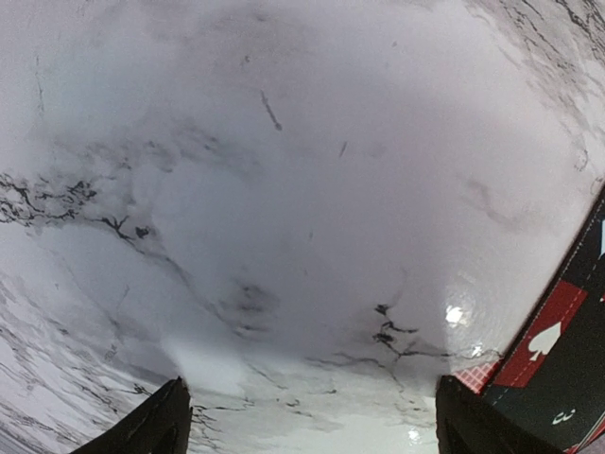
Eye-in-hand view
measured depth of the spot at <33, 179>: 6.9 cm
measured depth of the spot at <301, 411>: 9.8 cm
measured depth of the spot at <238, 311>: 8.2 cm
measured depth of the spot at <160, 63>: 5.9 cm
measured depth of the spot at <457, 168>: 6.7 cm
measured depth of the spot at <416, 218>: 7.1 cm
